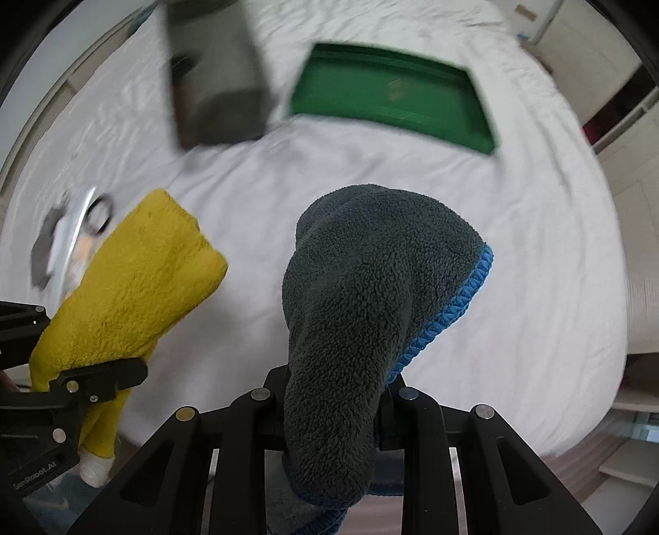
pixel column 365, row 301 further from lens than the green tray at pixel column 391, row 98
(yes/no)
no

which one is more distant pixel column 480, row 147 or pixel column 407, row 242
Reply in plain English.
I think pixel column 480, row 147.

In three-dimensional space, how far apart are the green tray at pixel column 391, row 98 and pixel column 223, row 104? Reply in plain English.
Around 9.0 inches.

Is pixel column 234, row 144 further away from the camera than pixel column 212, row 315? (yes/no)
yes

Find the depth of pixel column 223, row 104. Reply in plain English.
9.0 inches or so.

is pixel column 121, row 210 further away than 20 inches from cam
(yes/no)
no

Measure pixel column 480, row 147 to pixel column 212, row 315, straight line. Reply in plain English.
14.7 inches

